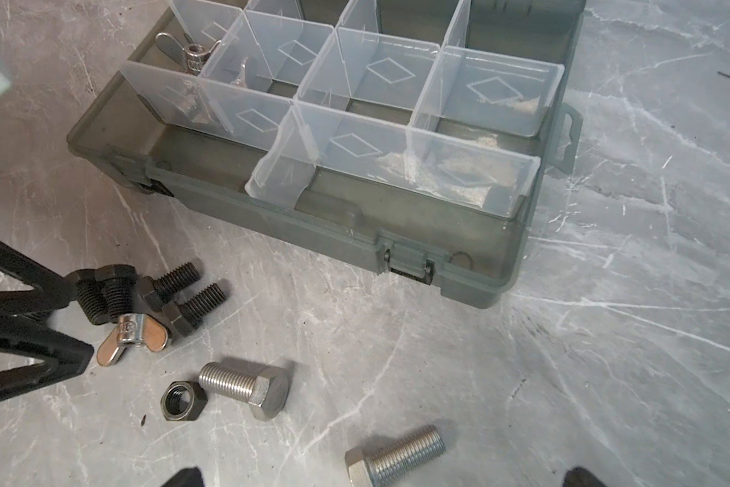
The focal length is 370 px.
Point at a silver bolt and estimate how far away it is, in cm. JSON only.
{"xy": [372, 470], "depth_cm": 18.1}
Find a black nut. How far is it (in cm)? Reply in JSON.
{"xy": [184, 400], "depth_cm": 22.1}
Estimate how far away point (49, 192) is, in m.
0.30
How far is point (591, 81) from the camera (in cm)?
27.7
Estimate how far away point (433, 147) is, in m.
0.21
